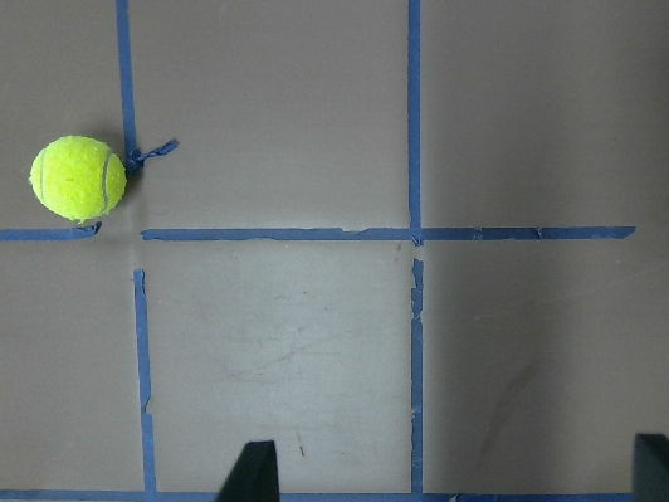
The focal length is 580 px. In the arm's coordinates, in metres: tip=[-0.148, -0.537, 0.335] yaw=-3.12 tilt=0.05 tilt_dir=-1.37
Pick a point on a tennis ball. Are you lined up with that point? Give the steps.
Tennis ball: at (77, 179)
Where the gripper would land: (426, 283)
Gap right in the image ≈ -0.264 m
Gap up in the image ≈ 0.093 m
Image right, in the arm's axes = (cos(yaw), sin(yaw)) = (cos(-3.12), sin(-3.12)) = (-1.000, -0.022)
Image up, in the arm's axes = (-sin(yaw), cos(yaw)) = (0.022, -1.000)
Move = gap right × image right + gap up × image up = -0.264 × (-1.000, -0.022) + 0.093 × (0.022, -1.000) = (0.266, -0.087) m
New position = tip + move = (-0.148, -0.537) + (0.266, -0.087) = (0.118, -0.624) m
Length of the move = √(0.266² + (-0.087)²) = 0.280 m
Lined up (within 0.02 m)? 0.280 ≥ 0.02, so no
